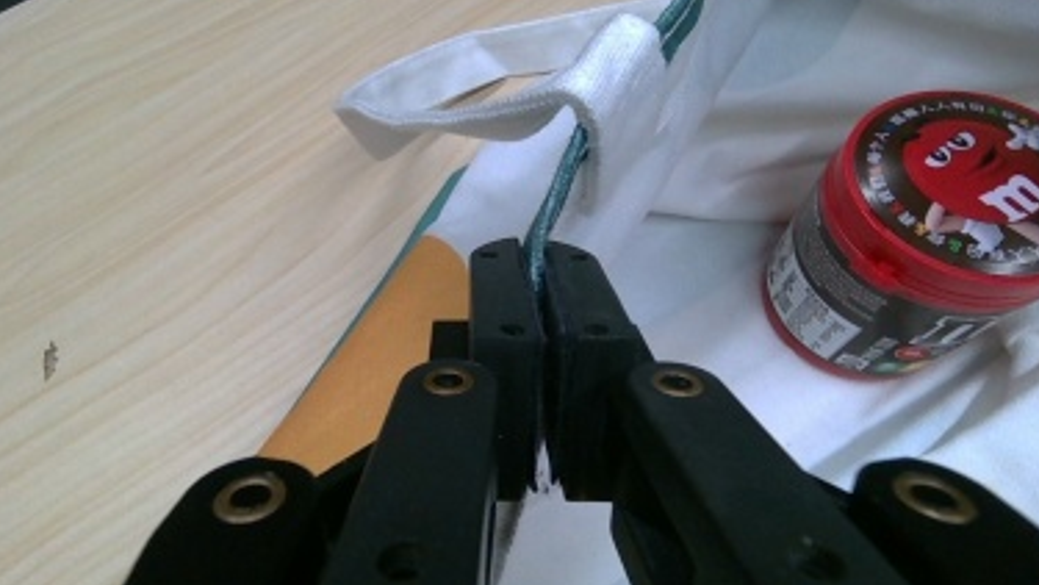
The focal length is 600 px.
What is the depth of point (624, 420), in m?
0.08
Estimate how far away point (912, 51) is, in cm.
19.3
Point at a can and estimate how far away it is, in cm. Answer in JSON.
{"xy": [926, 245], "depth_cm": 15.1}
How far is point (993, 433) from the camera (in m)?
0.18
